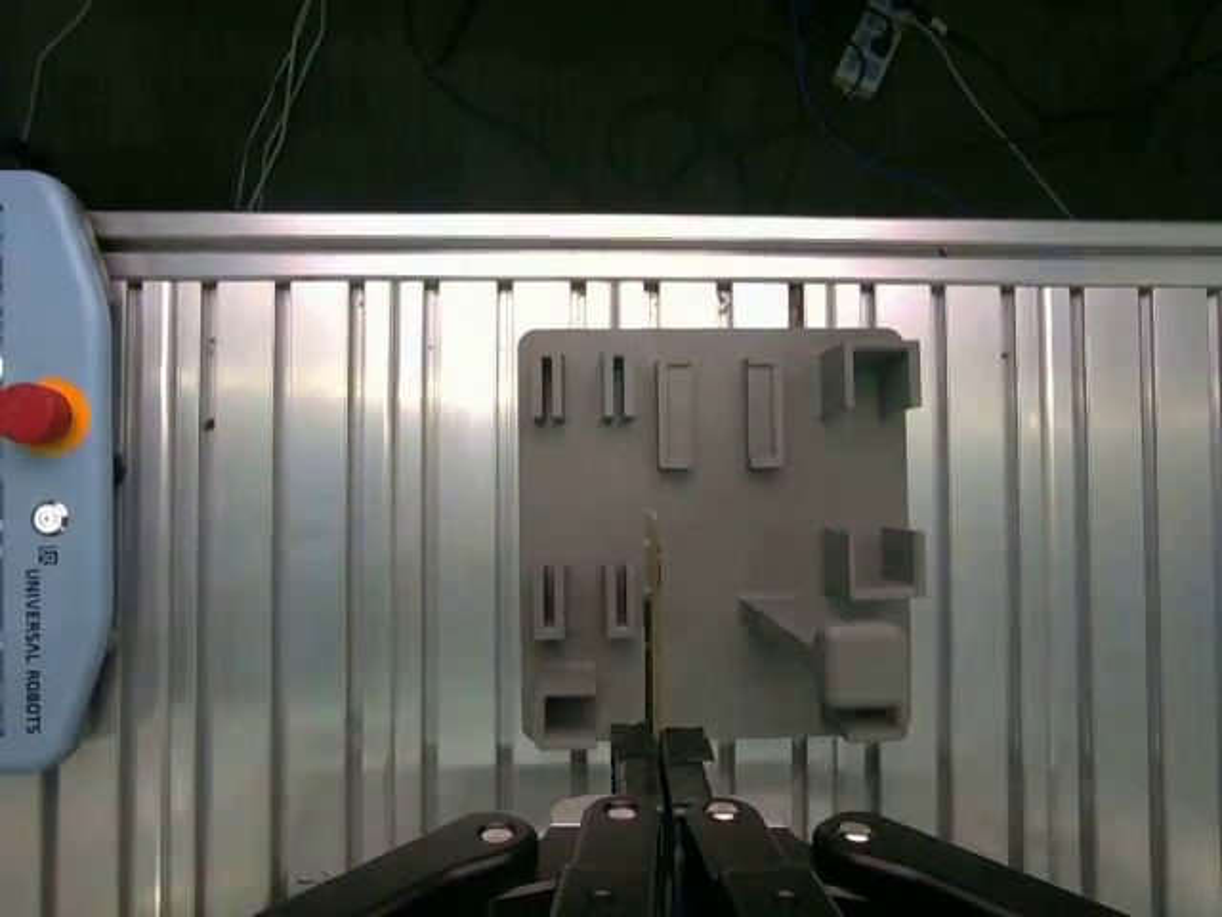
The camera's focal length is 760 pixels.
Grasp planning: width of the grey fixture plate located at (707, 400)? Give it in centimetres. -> 20 centimetres.
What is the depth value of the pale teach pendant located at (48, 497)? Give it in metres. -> 0.36 metres.
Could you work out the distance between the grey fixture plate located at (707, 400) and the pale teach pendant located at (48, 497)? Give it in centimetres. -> 33 centimetres.
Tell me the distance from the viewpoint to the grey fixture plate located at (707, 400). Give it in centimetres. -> 40 centimetres.
